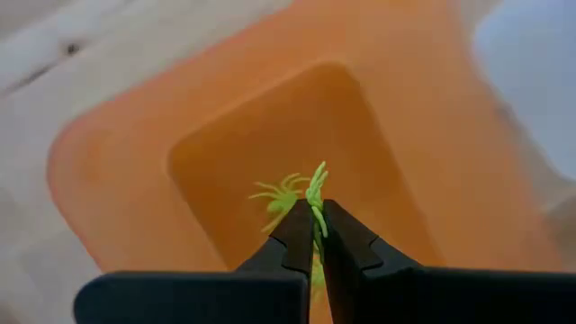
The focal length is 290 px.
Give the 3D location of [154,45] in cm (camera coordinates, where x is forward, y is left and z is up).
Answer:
(13.8, 6.4, 5.7)

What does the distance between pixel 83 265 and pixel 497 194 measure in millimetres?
225

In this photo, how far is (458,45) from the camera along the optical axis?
0.504ft

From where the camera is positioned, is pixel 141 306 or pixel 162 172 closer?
pixel 141 306

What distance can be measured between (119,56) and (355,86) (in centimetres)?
11.5

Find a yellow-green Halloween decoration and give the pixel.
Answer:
(317, 184)

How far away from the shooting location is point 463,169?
16.1 cm

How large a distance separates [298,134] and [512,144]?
0.12 meters

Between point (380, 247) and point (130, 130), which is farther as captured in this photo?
point (130, 130)

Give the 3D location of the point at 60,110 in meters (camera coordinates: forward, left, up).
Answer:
(0.136, 0.108, 0.026)

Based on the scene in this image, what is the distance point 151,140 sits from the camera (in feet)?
0.46

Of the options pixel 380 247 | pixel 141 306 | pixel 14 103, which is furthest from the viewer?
pixel 14 103

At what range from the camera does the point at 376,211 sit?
15.8 cm

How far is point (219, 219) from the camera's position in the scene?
0.15 meters

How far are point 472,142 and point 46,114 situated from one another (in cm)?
21.7

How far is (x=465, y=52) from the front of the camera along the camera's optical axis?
0.15m

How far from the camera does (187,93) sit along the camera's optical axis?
0.463 ft

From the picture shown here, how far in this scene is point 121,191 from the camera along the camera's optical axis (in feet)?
0.47
